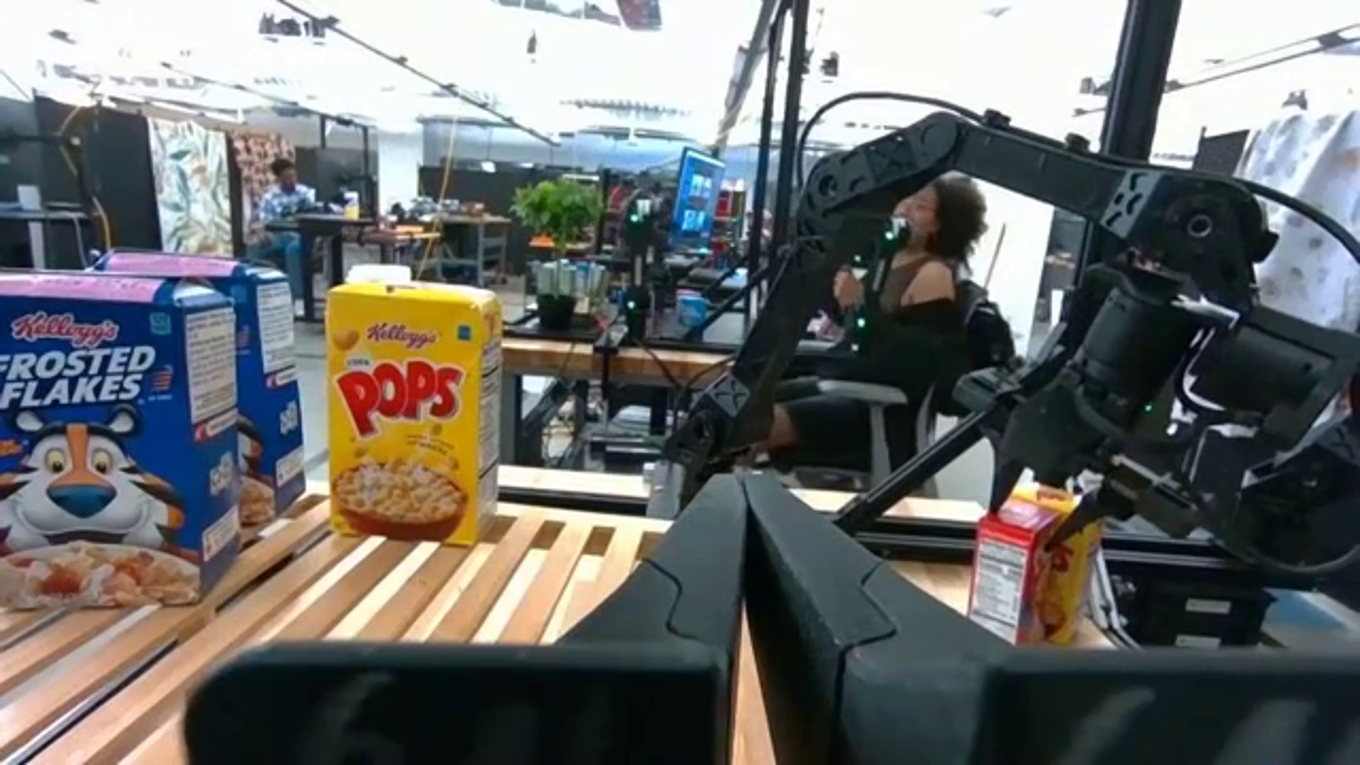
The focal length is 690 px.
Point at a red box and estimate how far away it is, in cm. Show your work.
Pixel: (1016, 530)
Opposite edges: (974, 565), (1043, 575)
Span in the image = √((1043 − 974)² + (575 − 565)²) = 70 px
Actual span ≈ 5.3 cm
Distance from the camera = focal length × actual span / span in the image = 690 × 5.3 / 70 = 52.2 cm
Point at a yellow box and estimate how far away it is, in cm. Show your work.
Pixel: (413, 332)
Opposite edges: (413, 283), (413, 538)
Span in the image = 538 − 283 = 255 px
Actual span ≈ 12.3 cm
Distance from the camera = focal length × actual span / span in the image = 690 × 12.3 / 255 = 33.3 cm
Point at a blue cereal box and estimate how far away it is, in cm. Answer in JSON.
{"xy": [120, 479], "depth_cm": 25.3}
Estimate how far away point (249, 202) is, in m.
4.815
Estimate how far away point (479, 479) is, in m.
0.332
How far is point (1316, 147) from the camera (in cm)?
275.4
